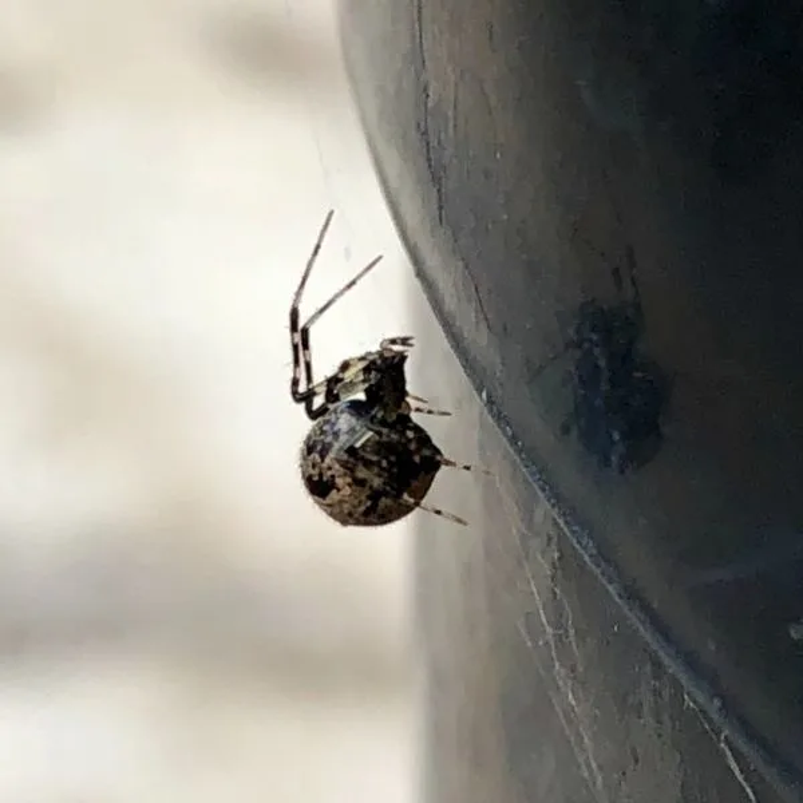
1. The spider at (x=363, y=428) is how far from pixel (x=772, y=349), in cm?
3.0 centimeters
2. Measure pixel (x=800, y=307) to pixel (x=588, y=370), straight line. Report lengths in cm.
0.7 centimeters
3. what depth is the spider at (x=363, y=428) at
Report lengths in cm.
7.4 centimeters
4. What's the z-distance of pixel (x=800, y=307) from the camera, in cm?
4.4 centimeters
5. Please report the distance between the lens and pixel (x=588, y=370). Report lengths in cm.
5.0 centimeters
6. Compute the depth of pixel (x=772, y=349) in camera coordinates. Report lengths in cm.
4.5 centimeters
7. Give the depth of pixel (x=784, y=18) relative to the camera. Report lengths in cm.
4.3 centimeters
